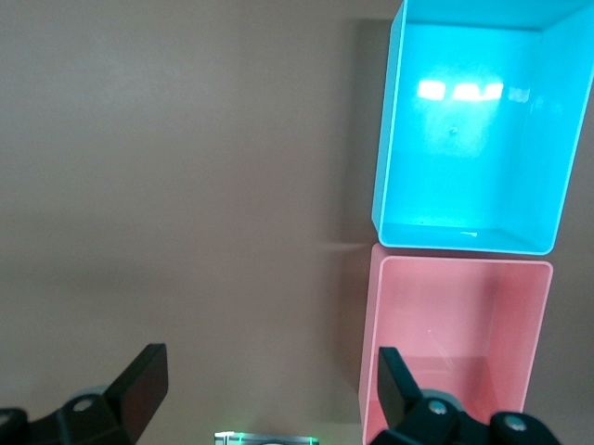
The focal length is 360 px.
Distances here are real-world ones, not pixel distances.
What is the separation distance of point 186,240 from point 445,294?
44.5 centimetres

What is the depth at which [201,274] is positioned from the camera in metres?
0.599

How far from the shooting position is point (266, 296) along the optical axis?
0.608 m

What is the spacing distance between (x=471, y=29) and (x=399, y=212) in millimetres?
287

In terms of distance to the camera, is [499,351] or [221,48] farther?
[499,351]

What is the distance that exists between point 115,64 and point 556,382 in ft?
2.990

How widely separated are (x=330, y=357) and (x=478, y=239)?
1.038 feet

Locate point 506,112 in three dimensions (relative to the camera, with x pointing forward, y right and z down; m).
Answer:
(0.543, 0.316, -0.170)

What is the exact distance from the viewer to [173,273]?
0.598 meters

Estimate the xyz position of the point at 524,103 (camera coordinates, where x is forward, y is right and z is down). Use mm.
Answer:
(540, 342, -183)

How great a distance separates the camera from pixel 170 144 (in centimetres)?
55.2

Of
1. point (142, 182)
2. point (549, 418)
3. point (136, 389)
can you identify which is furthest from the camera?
point (549, 418)

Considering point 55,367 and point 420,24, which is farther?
point 55,367

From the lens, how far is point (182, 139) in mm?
550

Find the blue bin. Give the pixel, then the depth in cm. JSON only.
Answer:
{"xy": [386, 140], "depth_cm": 47.9}

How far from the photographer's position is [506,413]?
101 millimetres

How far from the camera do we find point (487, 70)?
0.530 meters

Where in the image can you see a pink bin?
[371, 351]

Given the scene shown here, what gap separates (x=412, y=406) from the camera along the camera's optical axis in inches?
4.38
